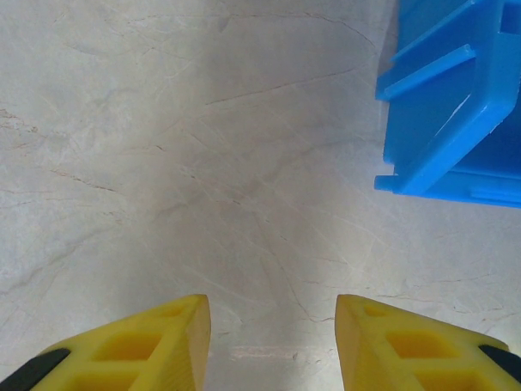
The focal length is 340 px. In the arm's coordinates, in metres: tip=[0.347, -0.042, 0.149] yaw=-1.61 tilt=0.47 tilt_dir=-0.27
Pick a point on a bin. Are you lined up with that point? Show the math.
Bin: pixel (466, 94)
Spot straight below the gripper: (248, 239)
Error right in the image: about 0.079 m
Error up in the image: about 0.069 m
Image right, in the arm's axes = (cos(yaw), sin(yaw)) = (cos(-1.61), sin(-1.61)) = (-0.039, -0.999)
Image up, in the arm's axes = (-sin(yaw), cos(yaw)) = (0.999, -0.039)
Move = error right * image right + error up * image up = 0.079 * (-0.039, -0.999) + 0.069 * (0.999, -0.039) = (0.066, -0.082) m
New position = tip + move = (0.347, -0.042) + (0.066, -0.082) = (0.413, -0.124) m
Distance to move = sqrt(0.066^2 + (-0.082)^2) = 0.105 m
Lined up (within 0.02 m)? 0.105 >= 0.02, so no
